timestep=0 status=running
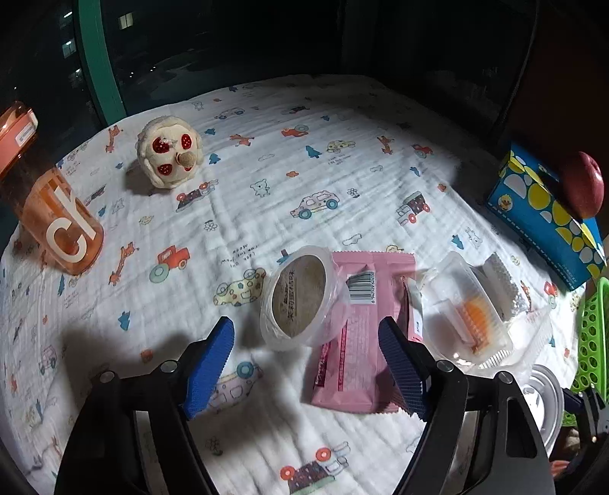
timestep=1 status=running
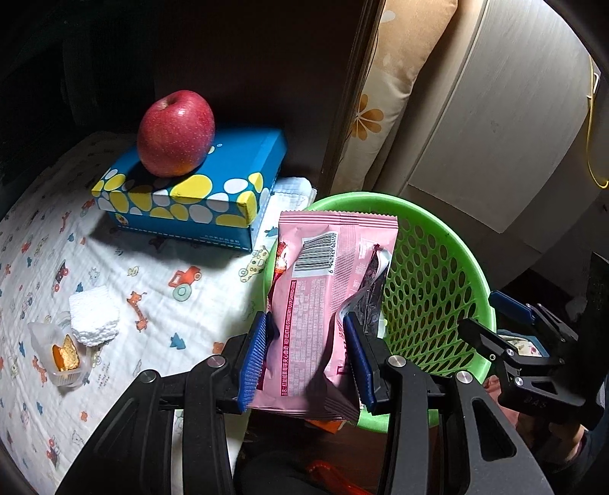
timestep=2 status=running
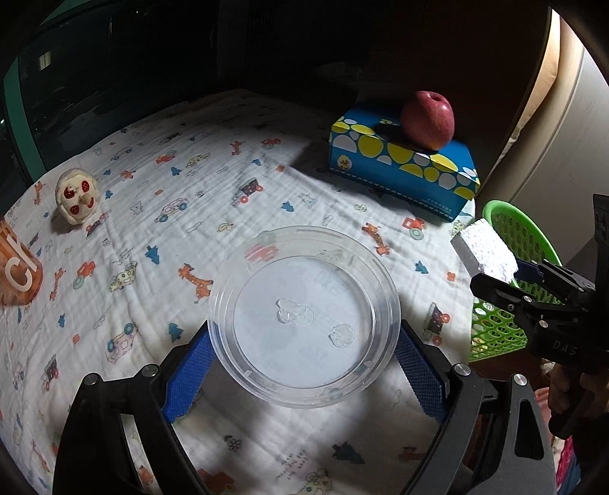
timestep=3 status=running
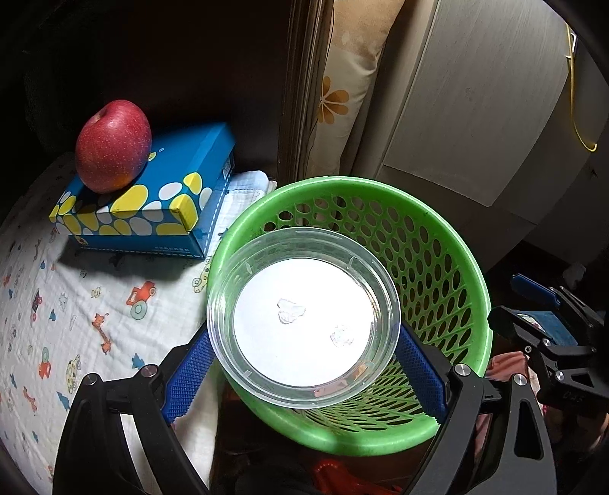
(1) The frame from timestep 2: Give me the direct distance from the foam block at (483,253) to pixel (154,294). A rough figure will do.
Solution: 307 mm
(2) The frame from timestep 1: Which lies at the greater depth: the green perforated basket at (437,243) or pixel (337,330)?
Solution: The green perforated basket at (437,243)
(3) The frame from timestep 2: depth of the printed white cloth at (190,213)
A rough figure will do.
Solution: 276 mm
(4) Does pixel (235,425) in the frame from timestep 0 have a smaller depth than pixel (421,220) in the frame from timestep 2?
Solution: Yes
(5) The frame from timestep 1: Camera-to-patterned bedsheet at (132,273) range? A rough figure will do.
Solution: 232 mm
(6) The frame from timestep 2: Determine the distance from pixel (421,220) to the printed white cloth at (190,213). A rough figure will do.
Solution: 317 mm
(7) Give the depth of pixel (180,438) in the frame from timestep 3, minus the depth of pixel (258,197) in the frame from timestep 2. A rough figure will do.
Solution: -165 mm
